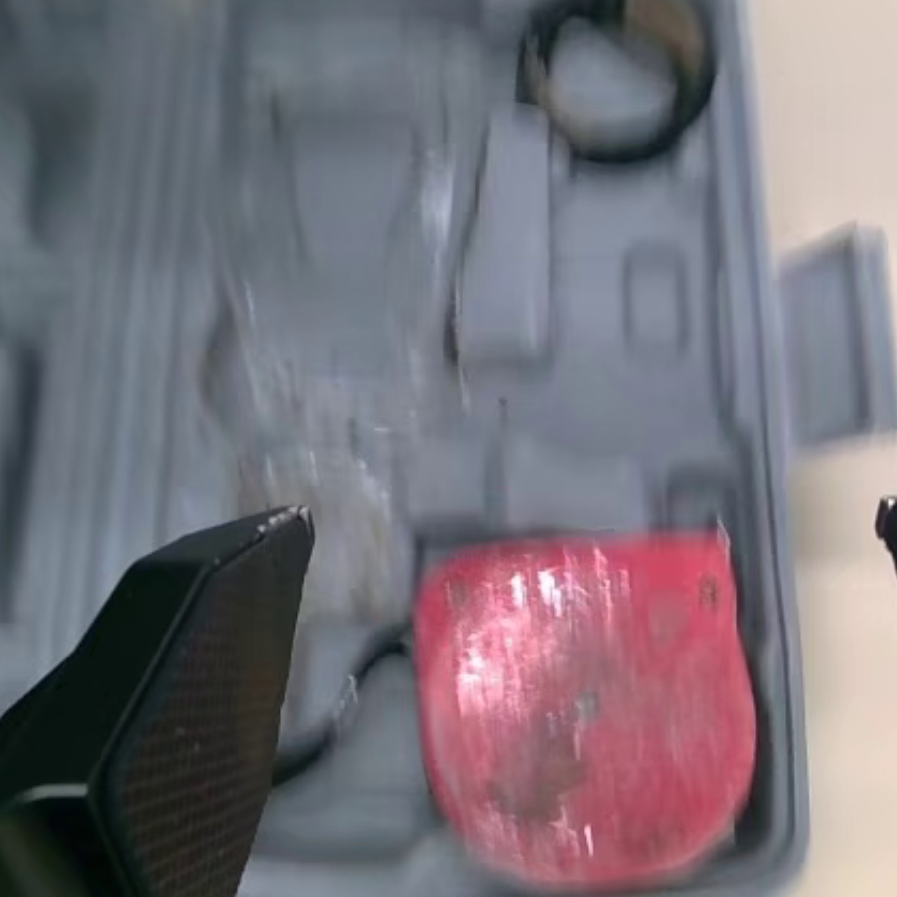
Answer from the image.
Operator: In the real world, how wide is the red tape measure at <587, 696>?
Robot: Just about 5.9 centimetres.
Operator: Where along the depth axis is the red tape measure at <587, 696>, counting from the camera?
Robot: About 14.7 centimetres.
